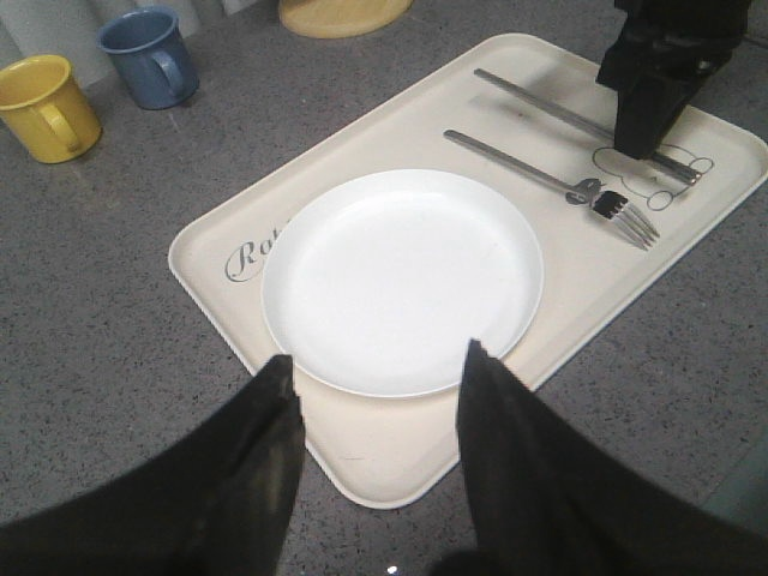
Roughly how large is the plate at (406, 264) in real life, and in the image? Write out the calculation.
Real size ≈ 18.2 cm
Opposite edges: (262, 283), (541, 283)
Size in the image = 541 − 262 = 279 px
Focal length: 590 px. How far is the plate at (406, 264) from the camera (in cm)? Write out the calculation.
Depth = focal length × real size ÷ size in the image = 590 × 18.2 ÷ 279 = 38.5 cm
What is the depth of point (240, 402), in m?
0.095
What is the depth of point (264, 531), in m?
0.088
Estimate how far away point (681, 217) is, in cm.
40.1
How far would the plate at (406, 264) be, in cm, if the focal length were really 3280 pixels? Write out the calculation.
Depth = focal length × real size ÷ size in the image = 3280 × 18.2 ÷ 279 = 214.0 cm
